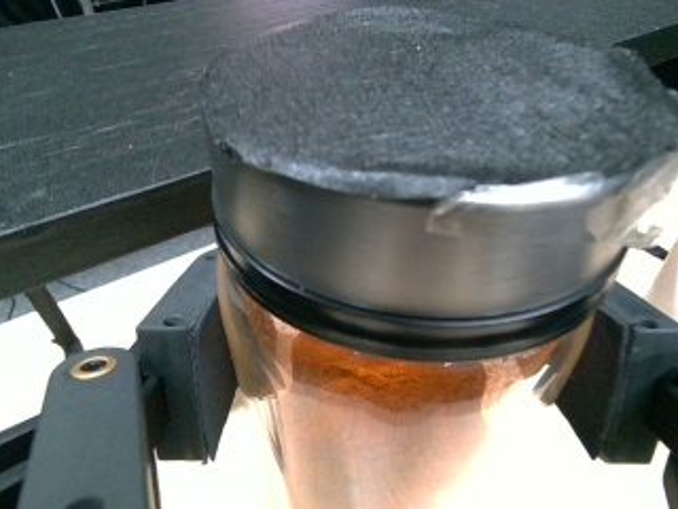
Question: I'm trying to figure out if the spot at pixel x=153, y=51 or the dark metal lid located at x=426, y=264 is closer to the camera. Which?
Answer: The dark metal lid located at x=426, y=264.

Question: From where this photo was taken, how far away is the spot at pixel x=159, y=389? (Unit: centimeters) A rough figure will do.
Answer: 7 centimeters.

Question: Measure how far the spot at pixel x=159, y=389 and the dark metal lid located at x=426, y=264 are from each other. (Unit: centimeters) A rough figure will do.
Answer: 5 centimeters.

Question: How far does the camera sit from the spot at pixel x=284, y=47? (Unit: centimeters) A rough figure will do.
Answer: 7 centimeters.

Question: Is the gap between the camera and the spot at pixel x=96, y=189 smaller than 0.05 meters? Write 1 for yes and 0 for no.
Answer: 0

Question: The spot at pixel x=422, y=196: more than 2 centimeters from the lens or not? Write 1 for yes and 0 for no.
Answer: 1

